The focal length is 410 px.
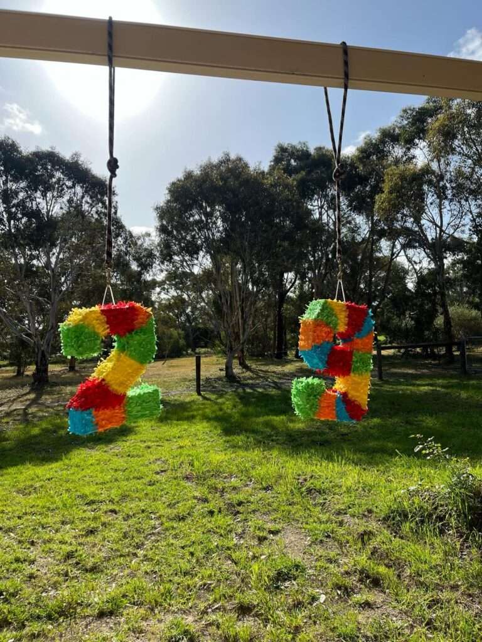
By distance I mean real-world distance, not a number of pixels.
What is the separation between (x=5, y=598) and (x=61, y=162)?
43.9ft

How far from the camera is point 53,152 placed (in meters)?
13.0

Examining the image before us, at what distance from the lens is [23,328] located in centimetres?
1380

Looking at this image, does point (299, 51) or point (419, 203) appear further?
point (419, 203)

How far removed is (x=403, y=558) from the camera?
105 inches

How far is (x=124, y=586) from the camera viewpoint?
2.49 metres

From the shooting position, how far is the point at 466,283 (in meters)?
17.9

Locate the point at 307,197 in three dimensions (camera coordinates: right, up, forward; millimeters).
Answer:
(2961, 5462, 18000)

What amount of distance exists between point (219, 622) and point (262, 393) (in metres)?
8.20

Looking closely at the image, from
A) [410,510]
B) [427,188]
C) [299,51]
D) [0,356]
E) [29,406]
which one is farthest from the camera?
[0,356]

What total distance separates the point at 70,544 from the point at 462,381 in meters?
10.3

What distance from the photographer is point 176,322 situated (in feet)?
88.3

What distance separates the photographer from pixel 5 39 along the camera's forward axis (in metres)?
1.67

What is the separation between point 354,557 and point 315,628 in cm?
69

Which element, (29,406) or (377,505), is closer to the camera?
(377,505)

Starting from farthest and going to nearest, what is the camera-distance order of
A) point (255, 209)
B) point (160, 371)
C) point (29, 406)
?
point (160, 371)
point (255, 209)
point (29, 406)

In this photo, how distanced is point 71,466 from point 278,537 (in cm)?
293

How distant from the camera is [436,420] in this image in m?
6.43

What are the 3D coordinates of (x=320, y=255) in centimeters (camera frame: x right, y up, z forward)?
(355, 293, 1817)

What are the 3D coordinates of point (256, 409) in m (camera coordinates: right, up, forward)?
(0.30, -1.76, 8.03)

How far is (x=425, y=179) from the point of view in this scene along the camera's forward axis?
1360 centimetres

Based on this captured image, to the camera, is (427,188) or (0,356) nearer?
(427,188)

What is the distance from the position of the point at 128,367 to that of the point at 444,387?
32.2ft
